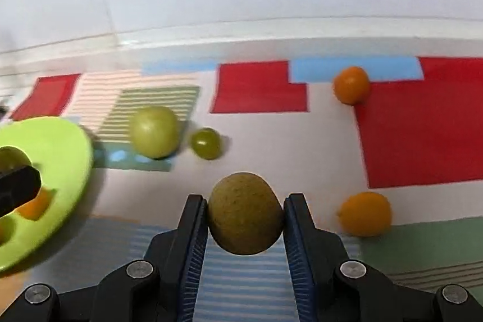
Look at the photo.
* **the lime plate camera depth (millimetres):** 338
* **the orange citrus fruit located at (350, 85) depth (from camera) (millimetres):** 340
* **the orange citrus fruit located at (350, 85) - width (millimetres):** 39
